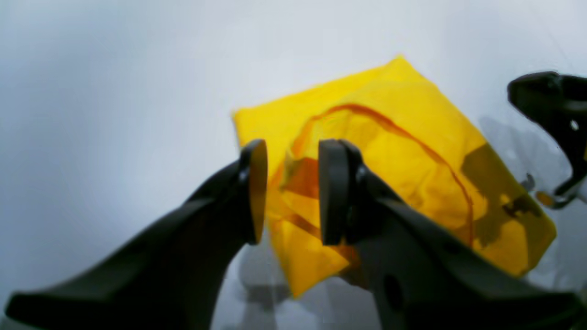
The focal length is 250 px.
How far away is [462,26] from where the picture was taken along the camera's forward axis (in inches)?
12.42

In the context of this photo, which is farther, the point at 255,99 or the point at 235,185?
the point at 255,99

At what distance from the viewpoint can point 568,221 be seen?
10.66 inches

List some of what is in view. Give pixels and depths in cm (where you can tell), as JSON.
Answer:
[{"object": "shirt", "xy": [404, 155]}, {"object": "counter", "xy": [114, 92], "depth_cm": 24.4}]

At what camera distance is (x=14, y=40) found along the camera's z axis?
0.242 m

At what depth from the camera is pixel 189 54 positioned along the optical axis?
26.5 cm

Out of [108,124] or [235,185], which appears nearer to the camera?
[235,185]

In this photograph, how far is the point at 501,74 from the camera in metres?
0.306

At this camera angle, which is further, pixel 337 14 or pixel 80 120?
pixel 337 14

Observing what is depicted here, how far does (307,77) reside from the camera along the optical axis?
0.277m

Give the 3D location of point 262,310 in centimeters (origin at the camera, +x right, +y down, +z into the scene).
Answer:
(-3.2, 12.6, 22.0)

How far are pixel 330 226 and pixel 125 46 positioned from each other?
292 millimetres

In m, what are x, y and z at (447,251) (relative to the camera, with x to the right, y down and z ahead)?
(0.036, 0.020, 0.059)

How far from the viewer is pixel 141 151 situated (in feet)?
0.769

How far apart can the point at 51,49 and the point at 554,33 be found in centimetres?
59.7

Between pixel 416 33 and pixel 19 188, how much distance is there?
44.0 centimetres

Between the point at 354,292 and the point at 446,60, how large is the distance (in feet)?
0.947

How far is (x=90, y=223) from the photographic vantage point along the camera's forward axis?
213 mm
